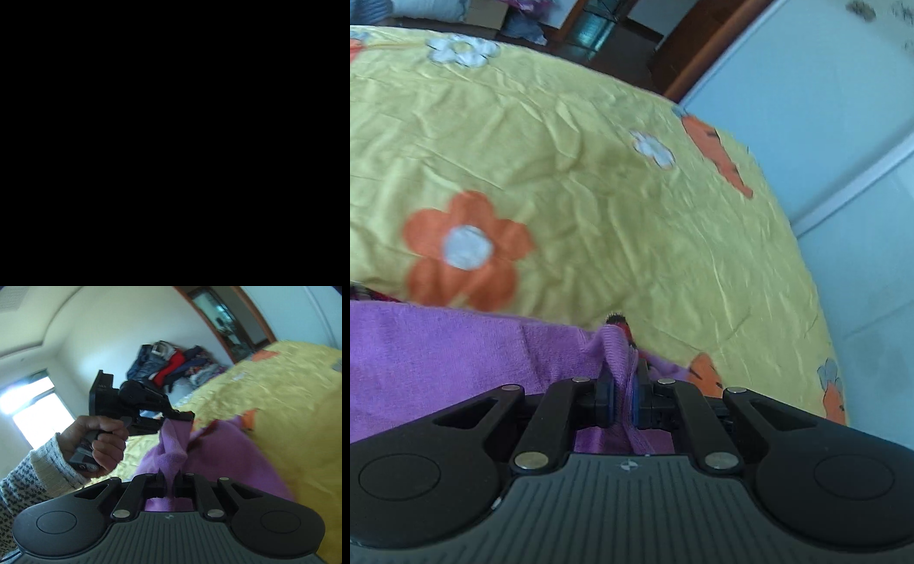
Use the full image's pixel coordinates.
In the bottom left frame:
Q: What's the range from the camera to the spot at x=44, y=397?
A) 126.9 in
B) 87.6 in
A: B
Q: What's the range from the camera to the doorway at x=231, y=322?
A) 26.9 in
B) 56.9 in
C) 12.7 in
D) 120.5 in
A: D
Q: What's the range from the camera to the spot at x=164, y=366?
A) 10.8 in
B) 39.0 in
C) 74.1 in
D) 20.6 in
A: C
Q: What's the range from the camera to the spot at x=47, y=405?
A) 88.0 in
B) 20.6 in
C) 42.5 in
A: A
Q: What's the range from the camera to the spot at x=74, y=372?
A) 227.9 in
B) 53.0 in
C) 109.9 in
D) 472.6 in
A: C
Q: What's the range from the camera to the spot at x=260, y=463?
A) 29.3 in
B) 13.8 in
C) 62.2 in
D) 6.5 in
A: D
